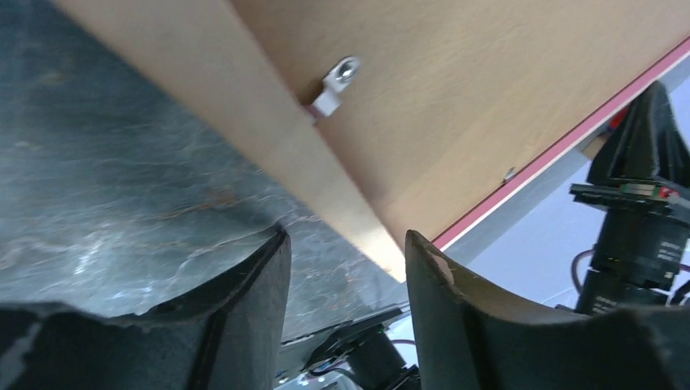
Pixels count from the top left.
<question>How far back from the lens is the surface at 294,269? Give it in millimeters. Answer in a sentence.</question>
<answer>Measured from the camera, the surface at 294,269 is 185 millimeters away.</answer>
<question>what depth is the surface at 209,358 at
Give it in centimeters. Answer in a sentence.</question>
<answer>The surface at 209,358 appears at a camera distance of 6.5 centimeters.</answer>
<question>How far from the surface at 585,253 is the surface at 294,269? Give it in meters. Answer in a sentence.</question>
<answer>distance from the surface at 294,269 to the surface at 585,253 is roughly 0.611 meters</answer>
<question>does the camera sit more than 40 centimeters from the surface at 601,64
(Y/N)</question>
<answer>N.</answer>
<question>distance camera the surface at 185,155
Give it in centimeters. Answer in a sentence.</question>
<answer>In this image, the depth of the surface at 185,155 is roughly 8.9 centimeters.</answer>
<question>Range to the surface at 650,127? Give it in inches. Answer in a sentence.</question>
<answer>The depth of the surface at 650,127 is 10.8 inches.</answer>
